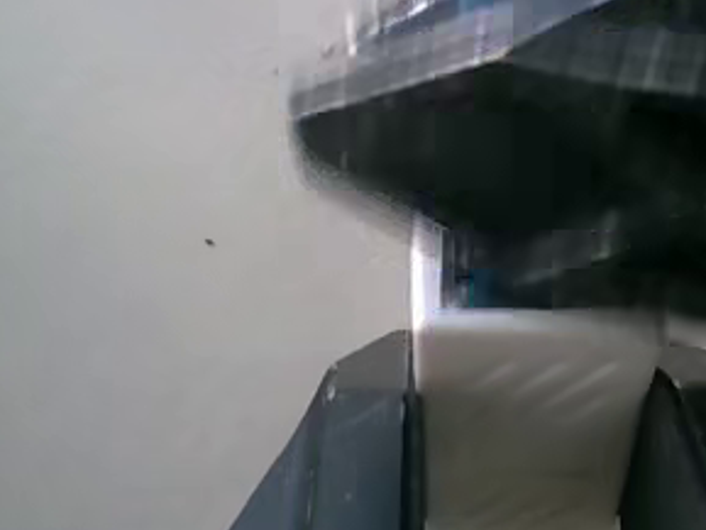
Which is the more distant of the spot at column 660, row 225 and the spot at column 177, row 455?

The spot at column 177, row 455

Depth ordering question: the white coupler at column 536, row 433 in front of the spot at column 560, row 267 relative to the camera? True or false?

False

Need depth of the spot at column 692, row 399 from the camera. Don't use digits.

Eight centimetres

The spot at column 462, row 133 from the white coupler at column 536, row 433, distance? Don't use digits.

Three centimetres

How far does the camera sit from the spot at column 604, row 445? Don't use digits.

Eight centimetres

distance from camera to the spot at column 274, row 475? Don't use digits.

Seven centimetres

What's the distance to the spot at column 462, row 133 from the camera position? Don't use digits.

Six centimetres

